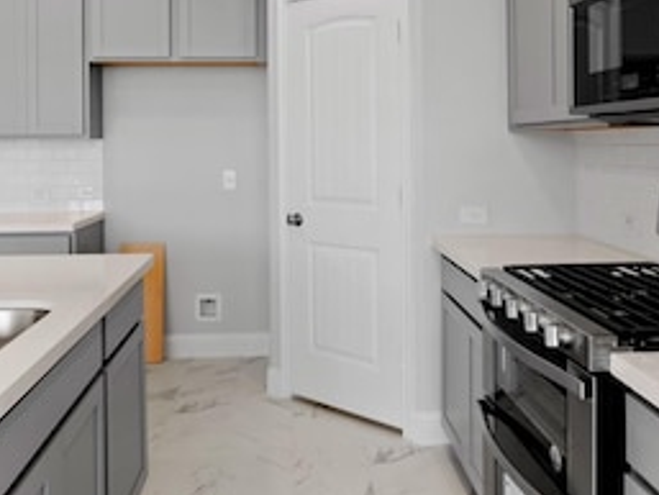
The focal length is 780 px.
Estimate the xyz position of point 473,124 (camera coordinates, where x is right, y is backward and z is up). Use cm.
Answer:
(60, -320, 52)

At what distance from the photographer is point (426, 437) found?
11.0 ft

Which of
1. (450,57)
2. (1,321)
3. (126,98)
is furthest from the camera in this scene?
(126,98)

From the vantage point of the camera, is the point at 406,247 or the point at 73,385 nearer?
the point at 73,385

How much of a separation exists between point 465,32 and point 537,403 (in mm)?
1800

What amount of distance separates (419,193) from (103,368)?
1.56m

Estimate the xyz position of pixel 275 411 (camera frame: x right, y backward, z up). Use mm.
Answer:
(-247, -3781, -735)

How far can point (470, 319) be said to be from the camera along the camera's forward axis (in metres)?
2.65

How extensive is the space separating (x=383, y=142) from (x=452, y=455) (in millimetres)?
1288

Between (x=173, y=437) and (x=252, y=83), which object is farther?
(x=252, y=83)

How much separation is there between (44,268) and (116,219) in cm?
227

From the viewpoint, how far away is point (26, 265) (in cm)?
250

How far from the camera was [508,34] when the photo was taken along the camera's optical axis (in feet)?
10.1

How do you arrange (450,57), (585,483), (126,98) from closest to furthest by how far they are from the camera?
(585,483) → (450,57) → (126,98)

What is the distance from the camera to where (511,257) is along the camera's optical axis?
8.85 ft

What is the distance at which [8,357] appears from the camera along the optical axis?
1487 millimetres

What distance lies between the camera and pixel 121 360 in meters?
2.33

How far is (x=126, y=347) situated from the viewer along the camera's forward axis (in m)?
2.41

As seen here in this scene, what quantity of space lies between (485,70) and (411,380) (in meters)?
1.33

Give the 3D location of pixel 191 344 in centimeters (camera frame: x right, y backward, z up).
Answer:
(-81, -474, -55)

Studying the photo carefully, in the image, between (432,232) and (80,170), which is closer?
(432,232)

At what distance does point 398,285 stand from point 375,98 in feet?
2.65

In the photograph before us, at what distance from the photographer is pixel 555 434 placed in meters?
1.72
